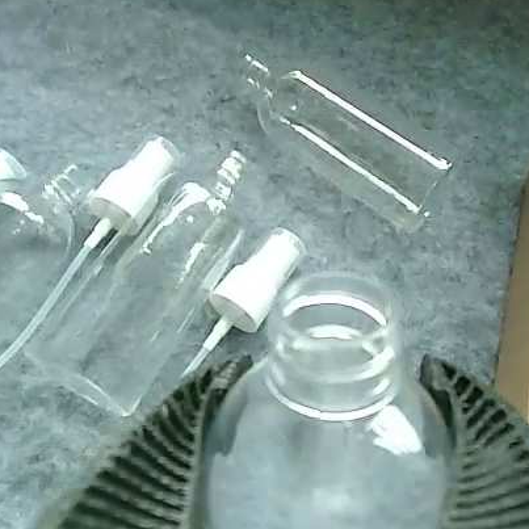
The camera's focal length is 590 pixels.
**Which thirds line would the bottle at (386, 171) have to cross the centre of the frame to reach: right or left? Answer in JSON.**
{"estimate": "left"}

**Cutting the print down the middle and keeping only the left piece, would you still have most of the bottle at (386, 171)? Answer in JSON.**
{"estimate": "no"}

